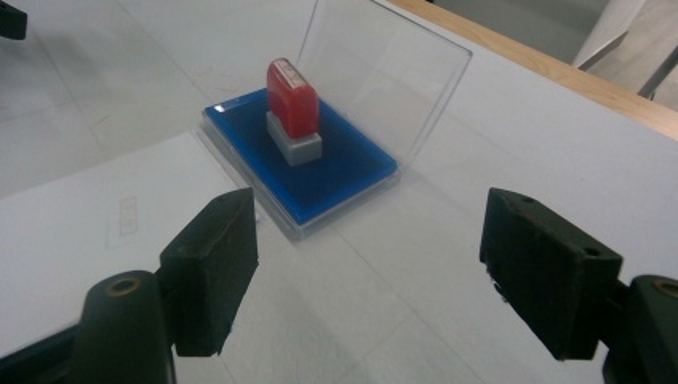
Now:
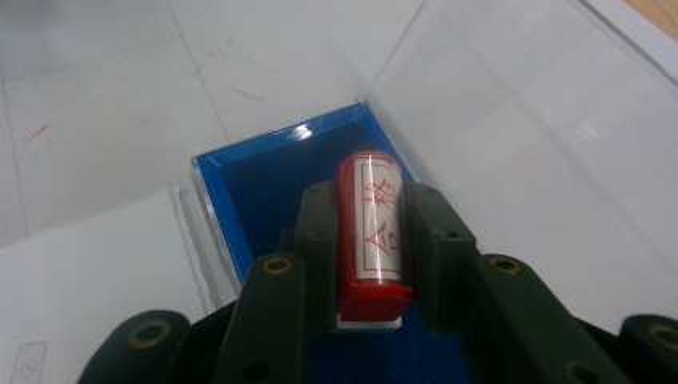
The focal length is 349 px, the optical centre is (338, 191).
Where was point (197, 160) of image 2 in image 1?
[206, 112]
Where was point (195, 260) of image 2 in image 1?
[212, 157]
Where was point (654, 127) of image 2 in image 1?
[466, 78]
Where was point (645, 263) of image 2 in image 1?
[466, 133]
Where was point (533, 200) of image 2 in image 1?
[401, 115]
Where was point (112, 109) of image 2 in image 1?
[146, 104]
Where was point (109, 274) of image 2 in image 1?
[163, 169]
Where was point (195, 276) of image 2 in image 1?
[214, 163]
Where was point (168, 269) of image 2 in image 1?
[198, 162]
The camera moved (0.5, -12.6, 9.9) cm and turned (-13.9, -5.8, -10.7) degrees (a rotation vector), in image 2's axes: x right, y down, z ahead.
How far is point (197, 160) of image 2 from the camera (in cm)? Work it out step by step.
Match in image 1: (206, 112)
Lens distortion: small
Corrected for the turn = (206, 112) rotated by (13.9, 5.8, 10.7) degrees = (260, -2)
Parallax in y = -2 - 160 = -162 px
Pixels from centre = -2 - 191 = -193 px
Depth = (focal length * move down - pixels from centre * move ahead) / parallax = (349 * (-12.6) - (-193) * 9.9) / (-162) = (-4397.4 - (-1910.7)) / (-162) = -2486.7 / (-162) = 15.3 cm
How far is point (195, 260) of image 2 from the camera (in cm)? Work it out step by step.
Match in image 1: (212, 157)
Lens distortion: small
Corrected for the turn = (212, 157) rotated by (13.9, 5.8, 10.7) degrees = (261, 50)
Parallax in y = 50 - 260 = -210 px
Pixels from centre = 50 - 191 = -141 px
Depth = (focal length * move down - pixels from centre * move ahead) / parallax = (349 * (-12.6) - (-141) * 9.9) / (-210) = (-4397.4 - (-1395.9)) / (-210) = -3001.5 / (-210) = 14.3 cm
